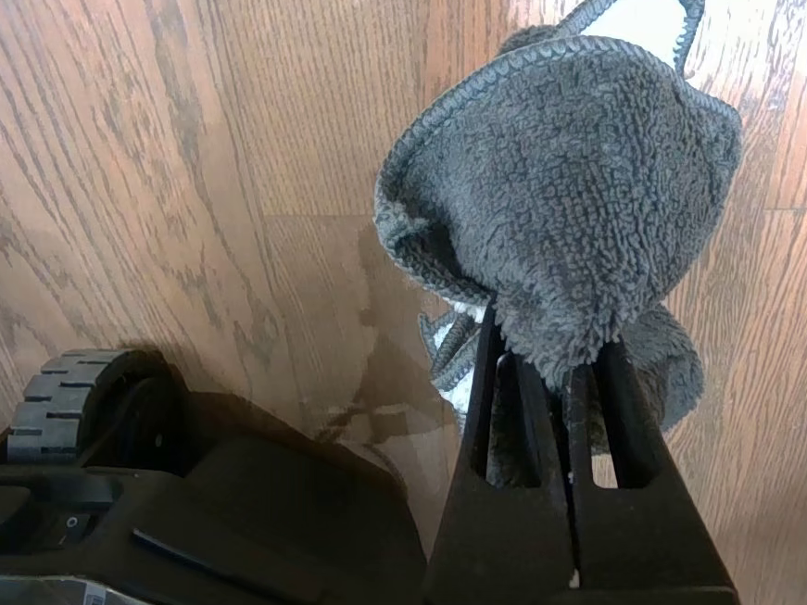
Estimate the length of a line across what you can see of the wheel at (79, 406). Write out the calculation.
Real size ≈ 12.9 cm
Endpoints: (19, 404), (184, 410)
Apparent size = sqrt((184 - 19)^2 + (410 - 404)^2) = 165 px
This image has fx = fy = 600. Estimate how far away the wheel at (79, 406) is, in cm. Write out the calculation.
Distance from the camera = focal length * real size / apparent size = 600 * 12.9 / 165 = 46.9 cm
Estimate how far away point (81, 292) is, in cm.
49.2
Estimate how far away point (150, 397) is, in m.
0.48
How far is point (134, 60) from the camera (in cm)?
40.5
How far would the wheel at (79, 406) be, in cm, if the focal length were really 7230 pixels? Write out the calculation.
Distance from the camera = focal length * real size / apparent size = 7230 * 12.9 / 165 = 565.3 cm
